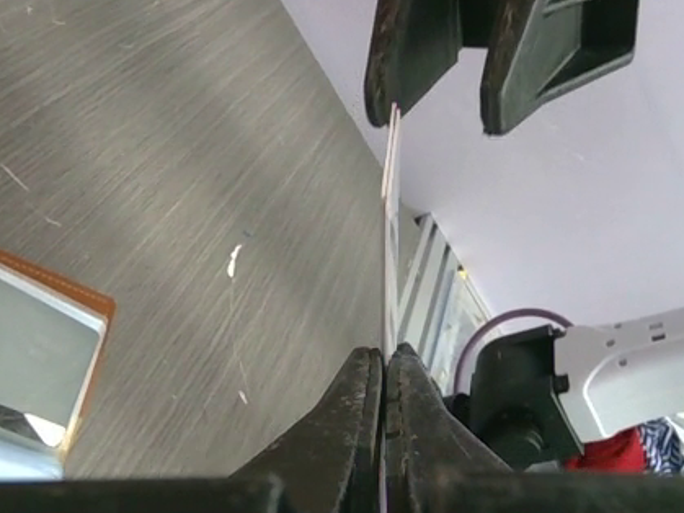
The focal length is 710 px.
Report the depth value at the surface at (657, 239). No need to be exact.

72cm

i need the depth for the surface at (66, 330)
No need to be exact.

31cm

The surface at (56, 376): less than 70cm from camera? True or false?

true

